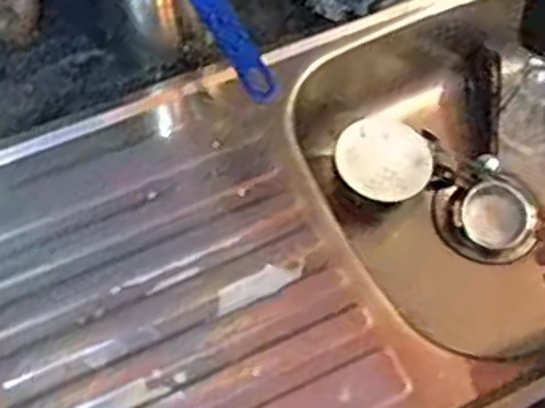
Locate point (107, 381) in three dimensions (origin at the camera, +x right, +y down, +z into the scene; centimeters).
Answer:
(-12.6, 13.6, 69.8)

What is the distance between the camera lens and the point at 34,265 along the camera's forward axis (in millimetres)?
753

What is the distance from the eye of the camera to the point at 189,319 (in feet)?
2.38

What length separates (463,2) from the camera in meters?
0.93

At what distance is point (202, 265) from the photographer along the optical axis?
2.467 ft

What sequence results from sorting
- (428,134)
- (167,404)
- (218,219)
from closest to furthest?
(167,404) → (218,219) → (428,134)

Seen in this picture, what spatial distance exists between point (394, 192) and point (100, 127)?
281mm

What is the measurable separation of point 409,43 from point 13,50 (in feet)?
1.39

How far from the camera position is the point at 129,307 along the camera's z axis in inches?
28.93

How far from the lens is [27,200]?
78.4 centimetres

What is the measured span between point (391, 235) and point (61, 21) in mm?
382

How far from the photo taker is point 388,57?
0.97 meters

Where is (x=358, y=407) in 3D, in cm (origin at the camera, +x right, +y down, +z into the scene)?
(6.5, 15.4, 69.1)

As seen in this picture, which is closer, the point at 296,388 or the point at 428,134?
the point at 296,388

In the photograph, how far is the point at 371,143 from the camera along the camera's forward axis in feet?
2.93

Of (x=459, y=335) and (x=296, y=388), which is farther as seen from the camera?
(x=459, y=335)

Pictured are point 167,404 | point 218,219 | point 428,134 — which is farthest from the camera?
point 428,134

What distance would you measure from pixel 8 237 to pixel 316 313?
0.873 feet

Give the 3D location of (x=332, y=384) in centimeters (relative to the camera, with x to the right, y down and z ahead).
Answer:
(4.6, 13.9, 69.7)

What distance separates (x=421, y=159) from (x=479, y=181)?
0.234 feet

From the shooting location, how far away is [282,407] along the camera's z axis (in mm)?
688

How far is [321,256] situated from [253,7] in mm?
261

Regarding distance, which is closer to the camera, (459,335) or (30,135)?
(30,135)
